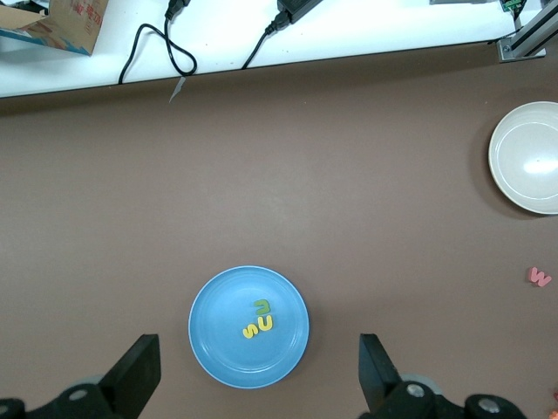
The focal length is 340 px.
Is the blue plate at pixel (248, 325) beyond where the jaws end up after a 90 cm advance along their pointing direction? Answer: no
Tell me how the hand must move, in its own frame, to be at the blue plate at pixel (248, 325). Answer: left by 4.6 cm, down by 16.2 cm, forward by 39.3 cm
